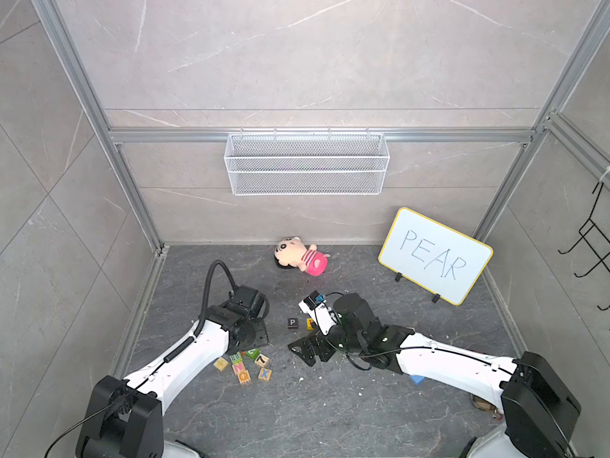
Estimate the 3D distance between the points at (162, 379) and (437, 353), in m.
0.428
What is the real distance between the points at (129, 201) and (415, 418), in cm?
106.5
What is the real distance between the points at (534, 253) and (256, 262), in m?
0.870
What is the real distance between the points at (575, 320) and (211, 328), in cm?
88.5
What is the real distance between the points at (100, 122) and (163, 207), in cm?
31.9
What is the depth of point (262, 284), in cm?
112.6
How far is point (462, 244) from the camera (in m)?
0.977
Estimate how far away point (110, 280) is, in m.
0.976
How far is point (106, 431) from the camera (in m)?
0.449
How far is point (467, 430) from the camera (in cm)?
82.8
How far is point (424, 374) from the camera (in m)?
0.576
